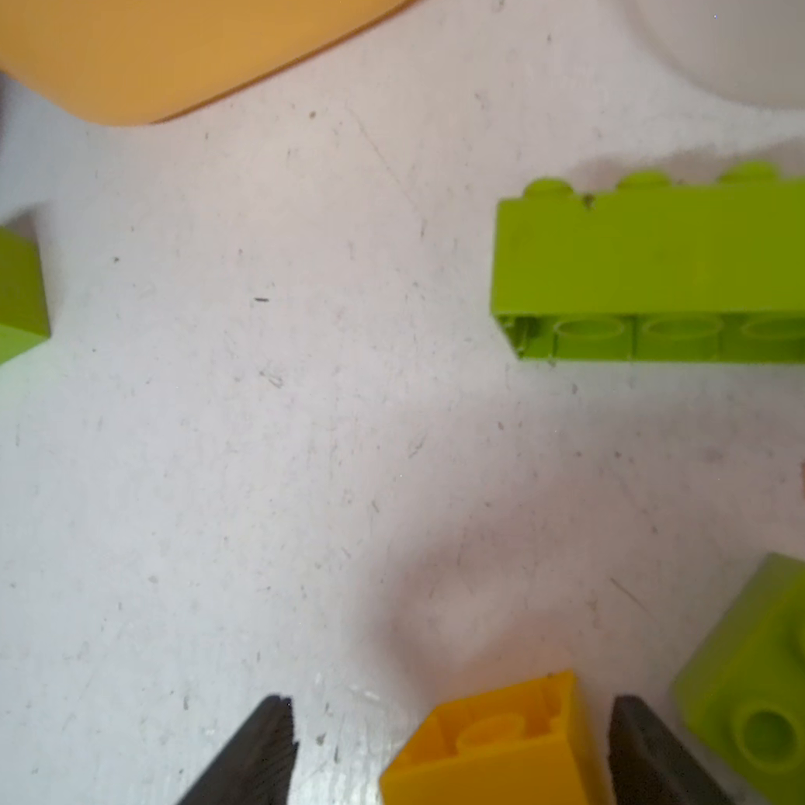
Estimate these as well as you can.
Of two statements, 'the yellow-orange rounded plastic tub seen at 129,39 is left of the centre' and 'the yellow-orange rounded plastic tub seen at 129,39 is right of the centre', which is true, the first or the second? -> the first
The green lego seen at 745,268 would fall on which page of a book spread, right or left, if the image is printed as-is? -> right
Looking at a transparency of this image from its reverse side, is the green lego seen at 745,268 to the right or left? -> left
Sharing only one half of the picture, left or right, which half would mostly show the yellow-orange rounded plastic tub seen at 129,39? -> left
